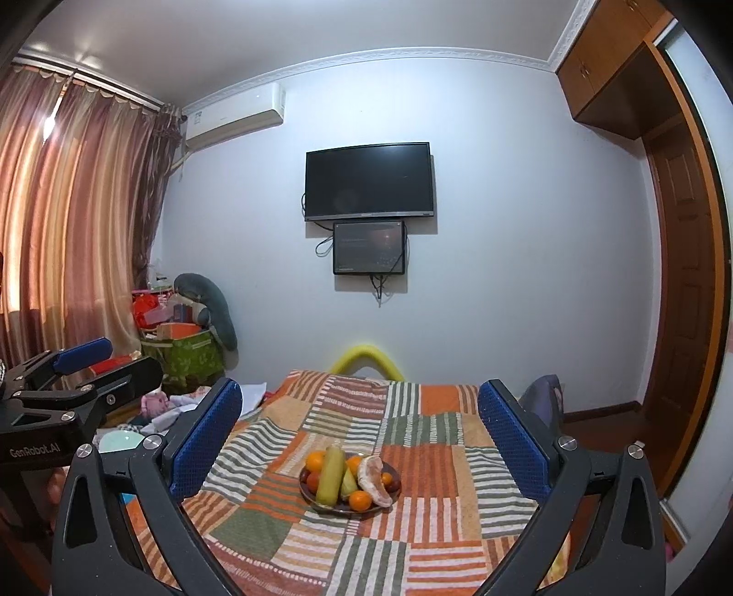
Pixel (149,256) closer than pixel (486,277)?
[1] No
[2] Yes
1
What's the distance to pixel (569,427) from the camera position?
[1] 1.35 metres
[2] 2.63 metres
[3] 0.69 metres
1
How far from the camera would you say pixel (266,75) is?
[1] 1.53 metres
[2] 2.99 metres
1
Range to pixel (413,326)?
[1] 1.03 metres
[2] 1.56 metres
2
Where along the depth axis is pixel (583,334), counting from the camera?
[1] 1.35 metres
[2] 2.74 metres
1
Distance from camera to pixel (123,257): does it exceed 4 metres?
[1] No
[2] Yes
1
